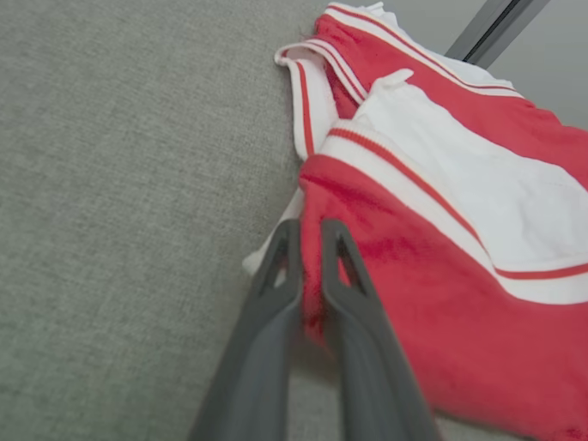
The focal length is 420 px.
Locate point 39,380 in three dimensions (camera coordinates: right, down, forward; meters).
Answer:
(-0.058, 0.037, 0.101)

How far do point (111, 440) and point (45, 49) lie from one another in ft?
0.45

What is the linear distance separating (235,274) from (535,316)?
110 mm

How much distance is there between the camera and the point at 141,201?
5.30 inches

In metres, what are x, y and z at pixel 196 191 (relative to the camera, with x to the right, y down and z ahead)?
(-0.032, -0.010, 0.144)

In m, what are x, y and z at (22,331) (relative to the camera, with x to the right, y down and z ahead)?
(-0.064, 0.026, 0.105)

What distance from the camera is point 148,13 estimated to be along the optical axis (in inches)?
7.62

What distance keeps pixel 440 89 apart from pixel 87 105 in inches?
7.09

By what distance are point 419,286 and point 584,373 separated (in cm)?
7.3

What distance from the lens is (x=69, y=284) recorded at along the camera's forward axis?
114mm

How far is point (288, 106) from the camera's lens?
188 millimetres

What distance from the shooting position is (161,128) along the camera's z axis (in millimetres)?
154

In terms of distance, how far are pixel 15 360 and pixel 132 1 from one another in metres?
0.16

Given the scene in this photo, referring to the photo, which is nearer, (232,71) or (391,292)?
(391,292)

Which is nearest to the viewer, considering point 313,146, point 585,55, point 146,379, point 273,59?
point 146,379

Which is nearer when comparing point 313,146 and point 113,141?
point 113,141

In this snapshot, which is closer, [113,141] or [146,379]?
[146,379]

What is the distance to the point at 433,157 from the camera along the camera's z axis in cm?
18.0

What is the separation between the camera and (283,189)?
6.22 inches

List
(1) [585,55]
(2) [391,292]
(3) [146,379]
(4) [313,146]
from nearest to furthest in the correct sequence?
(3) [146,379], (2) [391,292], (4) [313,146], (1) [585,55]

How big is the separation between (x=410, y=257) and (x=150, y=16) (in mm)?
159

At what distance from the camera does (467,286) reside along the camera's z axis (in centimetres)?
14.1

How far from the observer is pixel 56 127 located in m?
0.14
